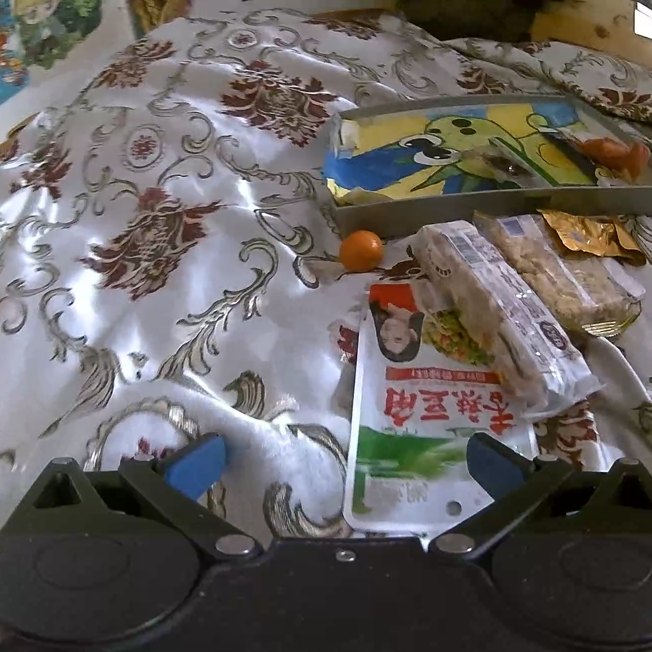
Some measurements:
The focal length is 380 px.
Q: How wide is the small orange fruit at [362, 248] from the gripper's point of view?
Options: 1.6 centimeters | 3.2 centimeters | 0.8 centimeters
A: 3.2 centimeters
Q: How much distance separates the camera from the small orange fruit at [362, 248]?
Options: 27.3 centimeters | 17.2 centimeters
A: 27.3 centimeters
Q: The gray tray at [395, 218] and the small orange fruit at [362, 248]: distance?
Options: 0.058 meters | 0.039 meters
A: 0.039 meters
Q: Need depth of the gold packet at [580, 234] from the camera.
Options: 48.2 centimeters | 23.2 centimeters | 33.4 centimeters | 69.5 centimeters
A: 23.2 centimeters
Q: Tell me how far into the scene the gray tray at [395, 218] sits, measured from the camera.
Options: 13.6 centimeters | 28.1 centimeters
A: 28.1 centimeters
